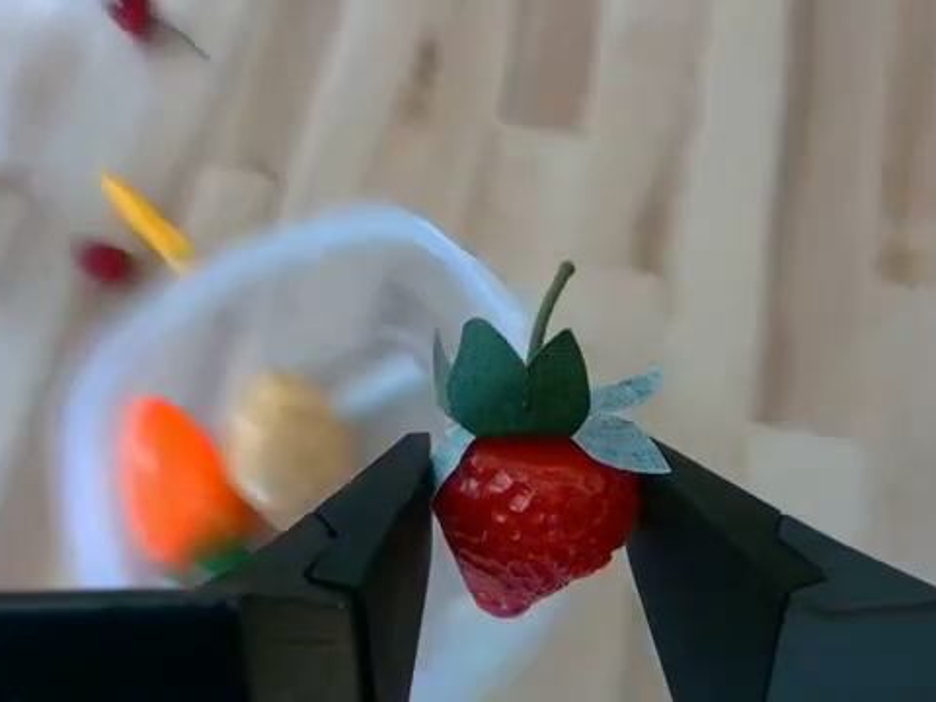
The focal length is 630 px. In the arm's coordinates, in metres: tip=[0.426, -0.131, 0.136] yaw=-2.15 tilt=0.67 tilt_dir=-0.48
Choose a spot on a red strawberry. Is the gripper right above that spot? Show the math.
Red strawberry: pixel (535, 506)
Spot straight below the gripper: (539, 467)
Error right in the picture ≈ -0.002 m
Error up in the picture ≈ -0.008 m
Picture right, in the arm's axes = (cos(yaw), sin(yaw)) = (cos(-2.15), sin(-2.15)) = (-0.547, -0.837)
Picture up, in the arm's axes = (-sin(yaw), cos(yaw)) = (0.837, -0.547)
Move = error right × picture right + error up × picture up = -0.002 × (-0.547, -0.837) + (-0.008) × (0.837, -0.547) = (-0.006, 0.006) m
Goal = tip + move = (0.426, -0.131) + (-0.006, 0.006) = (0.420, -0.125) m
Length of the move = √((-0.006)² + 0.006²) = 0.008 m
Lined up (within 0.02 m)? 0.008 < 0.02, so yes
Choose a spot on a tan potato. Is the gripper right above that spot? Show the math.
Tan potato: pixel (291, 467)
Spot straight below the gripper: (539, 467)
Error right in the picture ≈ -0.085 m
Error up in the picture ≈ 0.016 m
Picture right, in the arm's axes = (cos(yaw), sin(yaw)) = (cos(-2.15), sin(-2.15)) = (-0.547, -0.837)
Picture up, in the arm's axes = (-sin(yaw), cos(yaw)) = (0.837, -0.547)
Move = error right × picture right + error up × picture up = -0.085 × (-0.547, -0.837) + 0.016 × (0.837, -0.547) = (0.060, 0.062) m
Goal = tip + move = (0.426, -0.131) + (0.060, 0.062) = (0.486, -0.069) m
Length of the move = √(0.060² + 0.062²) = 0.086 m
Lined up (within 0.02 m)? 0.086 ≥ 0.02, so no
